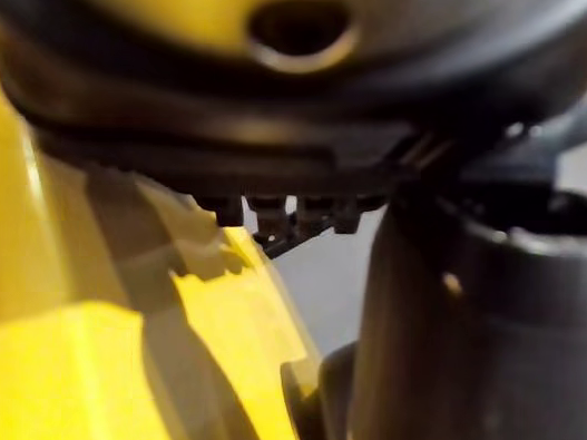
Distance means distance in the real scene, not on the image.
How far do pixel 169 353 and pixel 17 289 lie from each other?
30 mm

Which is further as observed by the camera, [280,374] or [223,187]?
[280,374]

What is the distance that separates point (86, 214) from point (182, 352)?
1.43 inches

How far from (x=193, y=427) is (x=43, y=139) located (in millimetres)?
62

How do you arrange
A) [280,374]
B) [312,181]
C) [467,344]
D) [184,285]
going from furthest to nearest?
[280,374] > [184,285] > [312,181] > [467,344]

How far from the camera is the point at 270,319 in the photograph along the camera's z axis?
161mm

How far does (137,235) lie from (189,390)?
0.039m

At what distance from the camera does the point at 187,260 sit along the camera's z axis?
102 millimetres

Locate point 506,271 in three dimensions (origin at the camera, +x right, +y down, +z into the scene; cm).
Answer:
(2.6, 0.6, 4.1)

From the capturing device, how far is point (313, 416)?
0.113 metres

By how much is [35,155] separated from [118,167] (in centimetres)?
1.5

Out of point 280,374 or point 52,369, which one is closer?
point 52,369

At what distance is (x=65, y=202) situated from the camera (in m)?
0.065

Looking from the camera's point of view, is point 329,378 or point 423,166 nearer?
point 423,166

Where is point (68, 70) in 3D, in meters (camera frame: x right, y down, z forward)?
(-0.031, -0.020, 0.048)

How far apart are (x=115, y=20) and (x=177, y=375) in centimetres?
6.3

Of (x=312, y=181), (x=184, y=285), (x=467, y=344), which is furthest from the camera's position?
(x=184, y=285)

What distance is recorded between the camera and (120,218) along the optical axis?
0.256ft

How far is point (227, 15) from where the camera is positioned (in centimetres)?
4.3

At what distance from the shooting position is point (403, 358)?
51 millimetres

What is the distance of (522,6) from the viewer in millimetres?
42

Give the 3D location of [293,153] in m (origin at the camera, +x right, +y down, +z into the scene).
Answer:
(0.000, -0.011, 0.058)

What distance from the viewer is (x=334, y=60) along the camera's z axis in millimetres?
45
